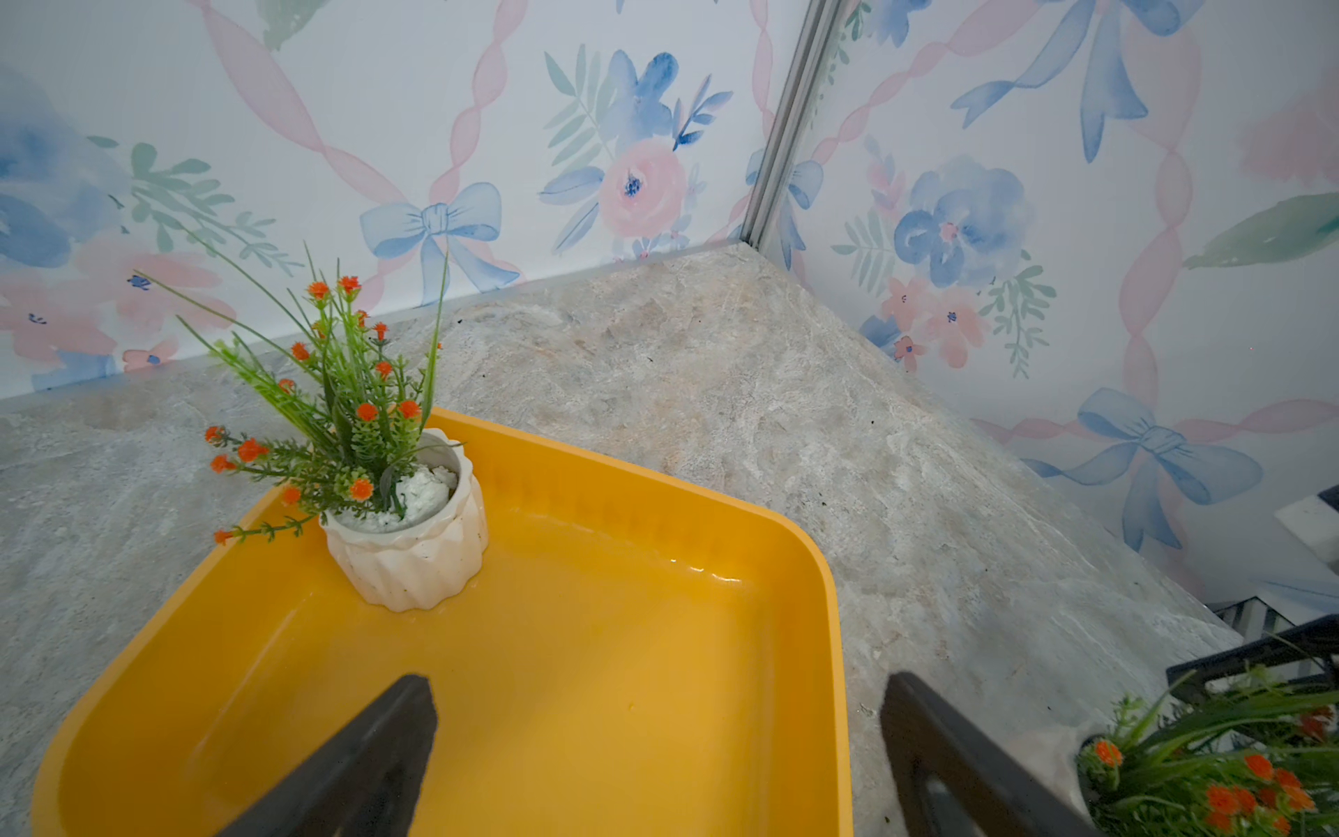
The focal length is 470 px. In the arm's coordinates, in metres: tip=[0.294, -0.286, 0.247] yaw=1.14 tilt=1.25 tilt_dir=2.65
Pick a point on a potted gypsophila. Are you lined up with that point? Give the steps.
Potted gypsophila: at (397, 559)
Going straight down, the gripper lands at: (586, 830)
Gap right in the picture ≈ -0.125 m
Gap up in the picture ≈ 0.107 m
Picture right, in the arm's axes = (cos(yaw), sin(yaw)) = (cos(1.14), sin(1.14)) = (0.418, 0.909)
Picture up, in the arm's axes = (-sin(yaw), cos(yaw)) = (-0.909, 0.418)
Move = gap right · picture right + gap up · picture up = -0.125 · (0.418, 0.909) + 0.107 · (-0.909, 0.418) = (-0.150, -0.069) m
New position = tip + move = (0.294, -0.286) + (-0.150, -0.069) = (0.144, -0.355) m
Distance to move = √((-0.150)² + (-0.069)²) = 0.165 m
Lined up (within 0.02 m)? 0.165 ≥ 0.02, so no
